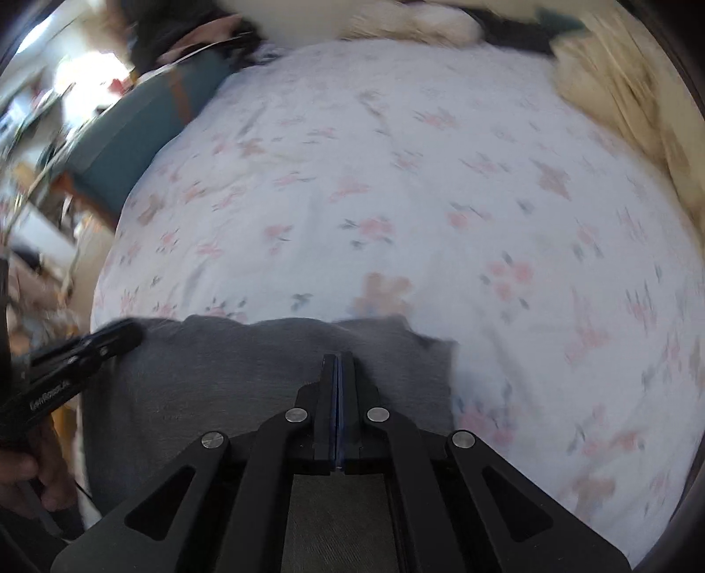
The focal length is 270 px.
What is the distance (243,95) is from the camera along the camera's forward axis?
56.7 centimetres

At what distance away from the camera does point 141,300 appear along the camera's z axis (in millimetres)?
285

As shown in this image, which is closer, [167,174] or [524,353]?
[524,353]

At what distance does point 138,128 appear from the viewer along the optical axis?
0.38 metres

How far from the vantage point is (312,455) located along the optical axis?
64 millimetres

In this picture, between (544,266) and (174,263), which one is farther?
(174,263)

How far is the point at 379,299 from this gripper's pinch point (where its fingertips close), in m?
0.10

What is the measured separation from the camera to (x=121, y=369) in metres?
0.16

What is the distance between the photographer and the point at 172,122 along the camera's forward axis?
19.67 inches

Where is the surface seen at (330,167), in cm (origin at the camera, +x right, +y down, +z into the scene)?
(-1.4, -15.4, 30.8)

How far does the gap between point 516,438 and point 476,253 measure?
0.493 ft

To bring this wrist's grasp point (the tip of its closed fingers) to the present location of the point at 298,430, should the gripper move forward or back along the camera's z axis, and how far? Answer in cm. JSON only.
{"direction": "back", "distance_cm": 5.8}

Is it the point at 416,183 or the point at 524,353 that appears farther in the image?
the point at 416,183

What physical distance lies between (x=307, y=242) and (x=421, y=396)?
189mm

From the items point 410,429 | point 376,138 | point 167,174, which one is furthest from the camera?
point 167,174

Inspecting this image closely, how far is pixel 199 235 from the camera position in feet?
1.03

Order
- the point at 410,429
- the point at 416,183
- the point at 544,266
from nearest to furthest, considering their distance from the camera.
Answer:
the point at 410,429 < the point at 544,266 < the point at 416,183

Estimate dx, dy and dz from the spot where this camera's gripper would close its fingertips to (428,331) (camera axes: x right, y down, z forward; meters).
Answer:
(0.063, -0.008, 0.063)

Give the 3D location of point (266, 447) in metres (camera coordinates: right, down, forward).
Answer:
(-0.020, 0.041, 0.062)

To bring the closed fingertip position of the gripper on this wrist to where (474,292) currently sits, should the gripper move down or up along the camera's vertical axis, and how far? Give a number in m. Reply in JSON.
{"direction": "up", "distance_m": 0.037}

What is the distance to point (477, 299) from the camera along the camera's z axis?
191 mm

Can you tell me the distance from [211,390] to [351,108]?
438 millimetres

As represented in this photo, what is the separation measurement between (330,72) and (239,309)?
0.64 m

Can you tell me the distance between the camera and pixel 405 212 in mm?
248

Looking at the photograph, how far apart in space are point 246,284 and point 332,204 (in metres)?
0.12

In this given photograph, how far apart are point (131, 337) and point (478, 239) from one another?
0.994 ft

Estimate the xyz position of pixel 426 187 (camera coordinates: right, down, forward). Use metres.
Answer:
(0.087, -0.109, 0.255)
